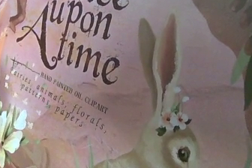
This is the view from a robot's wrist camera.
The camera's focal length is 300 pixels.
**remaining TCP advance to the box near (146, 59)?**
about 2.1 centimeters

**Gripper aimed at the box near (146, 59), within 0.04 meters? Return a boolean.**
true

